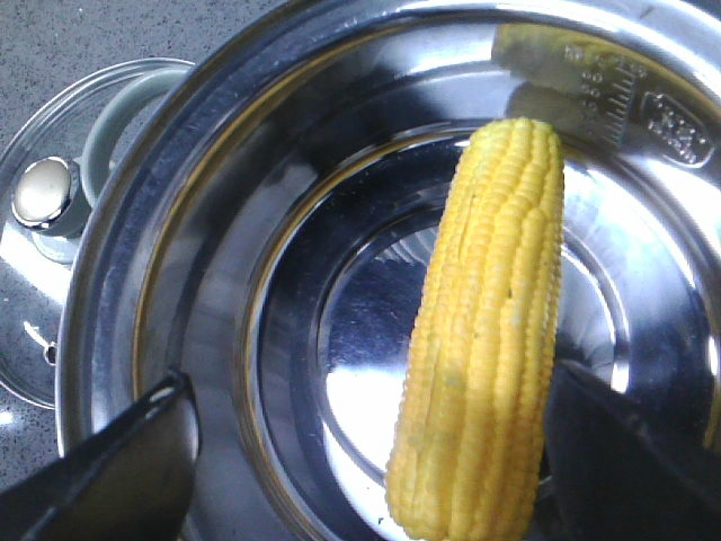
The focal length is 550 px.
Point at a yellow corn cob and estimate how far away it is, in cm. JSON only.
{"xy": [462, 478], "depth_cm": 16.6}
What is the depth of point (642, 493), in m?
0.071
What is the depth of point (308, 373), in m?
0.257
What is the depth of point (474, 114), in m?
0.232
